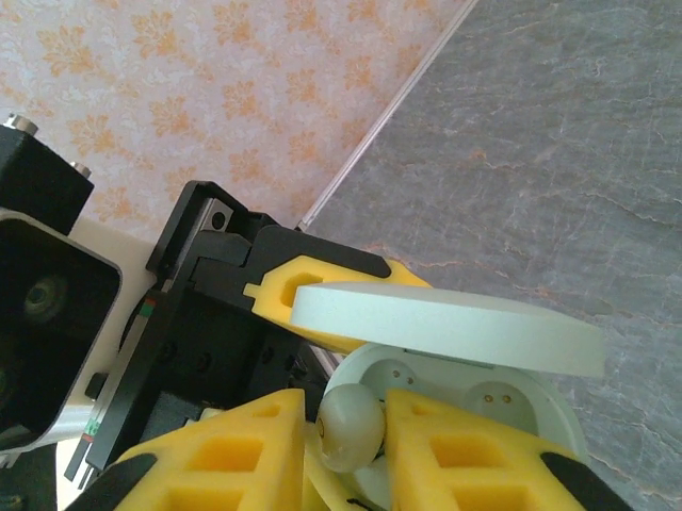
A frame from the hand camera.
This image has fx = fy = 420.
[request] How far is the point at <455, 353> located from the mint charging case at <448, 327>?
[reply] Estimated: 0.4 cm.
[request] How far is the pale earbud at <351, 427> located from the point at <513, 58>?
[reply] Estimated: 52.7 cm.
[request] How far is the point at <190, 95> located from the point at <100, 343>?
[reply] Estimated: 49.5 cm.
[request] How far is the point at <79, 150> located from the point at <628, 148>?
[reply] Estimated: 59.9 cm.
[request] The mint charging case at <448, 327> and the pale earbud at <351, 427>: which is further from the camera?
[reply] The pale earbud is more distant.
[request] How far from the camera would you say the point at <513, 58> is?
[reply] 49.2 cm from the camera.
